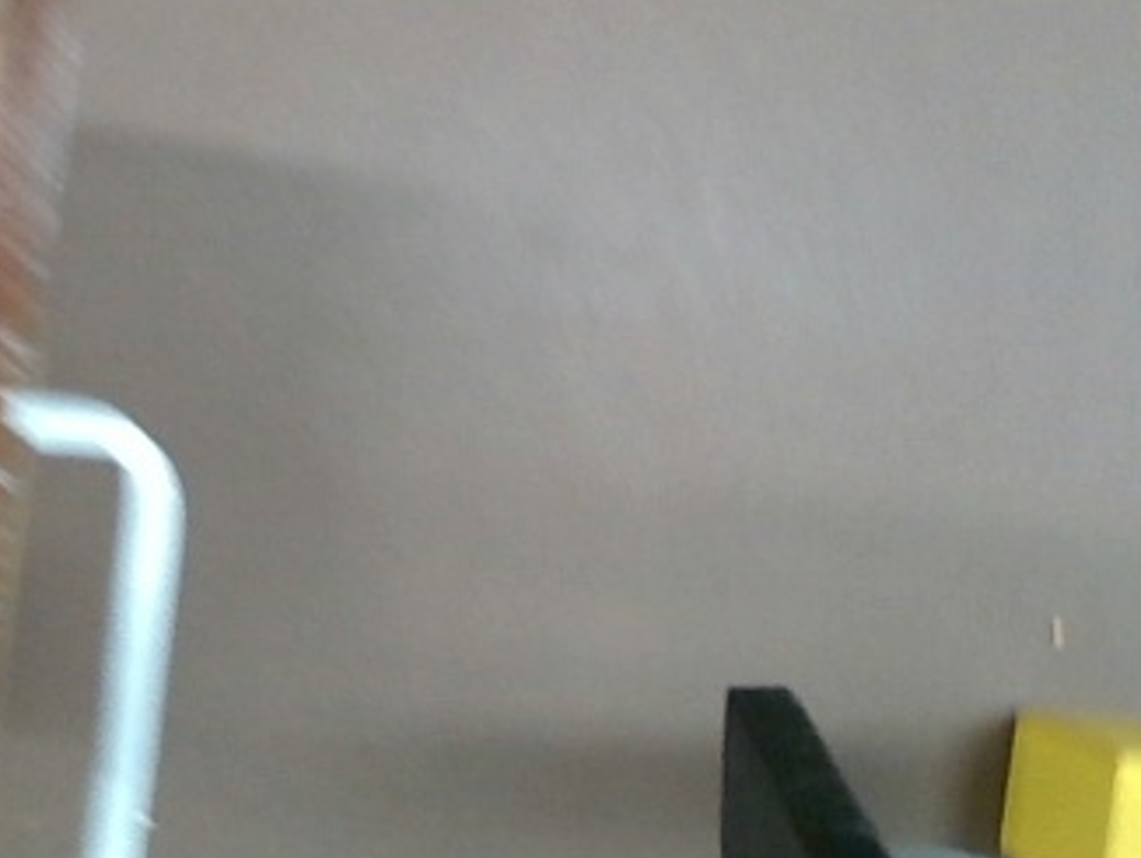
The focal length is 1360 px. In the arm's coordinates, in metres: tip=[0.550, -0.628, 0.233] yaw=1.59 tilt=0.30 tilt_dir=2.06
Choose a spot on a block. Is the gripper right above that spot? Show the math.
Block: at (1125, 810)
Spot straight below the gripper: (158, 499)
Offset right in the image ≈ 0.292 m
Offset up in the image ≈ -0.108 m
Image right, in the arm's axes = (cos(yaw), sin(yaw)) = (cos(1.59), sin(1.59)) = (-0.019, 1.000)
Image up, in the arm's axes = (-sin(yaw), cos(yaw)) = (-1.000, -0.019)
Move = offset right × image right + offset up × image up = 0.292 × (-0.019, 1.000) + (-0.108) × (-1.000, -0.019) = (0.102, 0.294) m
New position = tip + move = (0.550, -0.628) + (0.102, 0.294) = (0.652, -0.334) m
Length of the move = √(0.102² + 0.294²) = 0.311 m
Lined up (within 0.02 m)? 0.311 ≥ 0.02, so no
